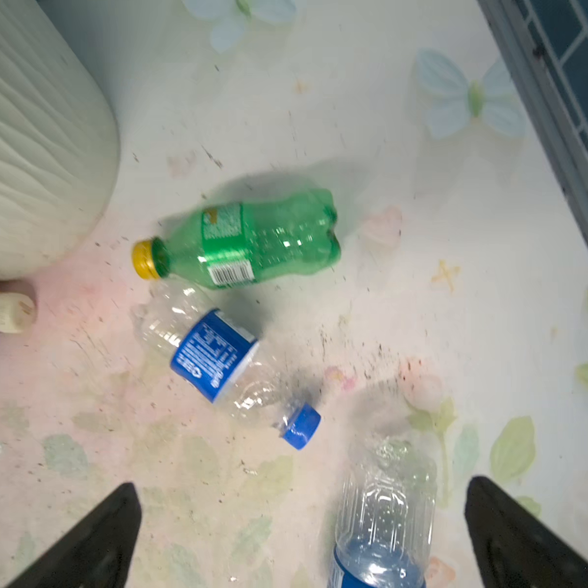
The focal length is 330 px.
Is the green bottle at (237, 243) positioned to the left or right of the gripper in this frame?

left

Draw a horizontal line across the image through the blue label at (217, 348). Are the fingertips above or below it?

below

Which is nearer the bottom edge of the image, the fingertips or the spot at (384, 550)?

the spot at (384, 550)

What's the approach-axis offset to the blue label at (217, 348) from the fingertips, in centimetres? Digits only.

13.8

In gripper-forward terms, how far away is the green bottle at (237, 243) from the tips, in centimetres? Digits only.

17.3

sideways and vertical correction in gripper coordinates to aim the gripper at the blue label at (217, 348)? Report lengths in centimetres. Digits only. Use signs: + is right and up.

-5.5, -4.3

